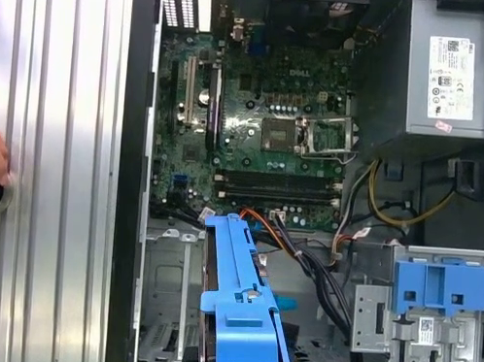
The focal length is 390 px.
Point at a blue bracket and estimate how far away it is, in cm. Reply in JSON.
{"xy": [451, 286], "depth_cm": 33.6}
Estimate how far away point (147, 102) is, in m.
0.339
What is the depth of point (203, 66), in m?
0.487
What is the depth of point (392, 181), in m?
0.502
